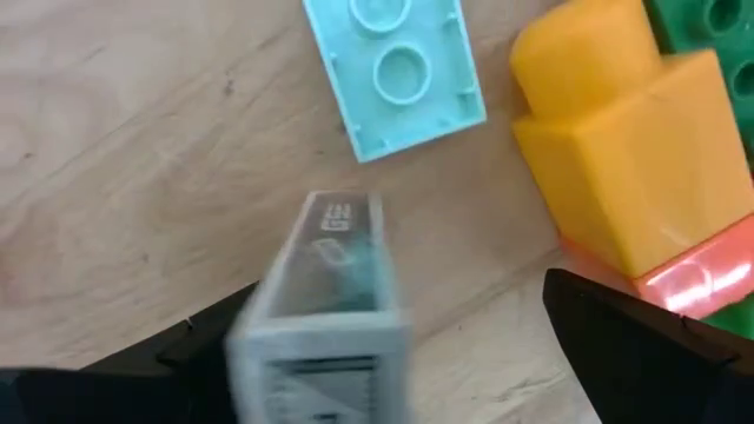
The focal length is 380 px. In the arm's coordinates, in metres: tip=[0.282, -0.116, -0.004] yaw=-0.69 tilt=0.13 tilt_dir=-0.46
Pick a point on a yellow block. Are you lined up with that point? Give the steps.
Yellow block: pixel (624, 166)
Going straight down, the gripper lands at: (404, 257)
Error right in the picture ~ 0.047 m
Error up in the picture ~ 0.035 m
Picture right, in the arm's axes = (cos(yaw), sin(yaw)) = (cos(-0.69), sin(-0.69)) = (0.771, -0.637)
Picture up, in the arm's axes = (-sin(yaw), cos(yaw)) = (0.637, 0.771)
Move = error right * picture right + error up * picture up = 0.047 * (0.771, -0.637) + 0.035 * (0.637, 0.771) = (0.059, -0.003) m
Goal = tip + move = (0.282, -0.116) + (0.059, -0.003) = (0.341, -0.119) m
Distance to move = sqrt(0.059**2 + (-0.003)**2) = 0.059 m
Lined up (within 0.02 m)? 0.059 >= 0.02, so no
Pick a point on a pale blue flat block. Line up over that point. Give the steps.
Pale blue flat block: pixel (395, 71)
Going straight down, the gripper lands at: (404, 257)
Error right in the picture ~ -0.004 m
Error up in the picture ~ 0.057 m
Picture right, in the arm's axes = (cos(yaw), sin(yaw)) = (cos(-0.69), sin(-0.69)) = (0.771, -0.637)
Picture up, in the arm's axes = (-sin(yaw), cos(yaw)) = (0.637, 0.771)
Move = error right * picture right + error up * picture up = -0.004 * (0.771, -0.637) + 0.057 * (0.637, 0.771) = (0.033, 0.046) m
Goal = tip + move = (0.282, -0.116) + (0.033, 0.046) = (0.315, -0.070) m
Distance to move = sqrt(0.033**2 + 0.046**2) = 0.057 m
Lined up before moving (within 0.02 m)? 0.057 >= 0.02, so no
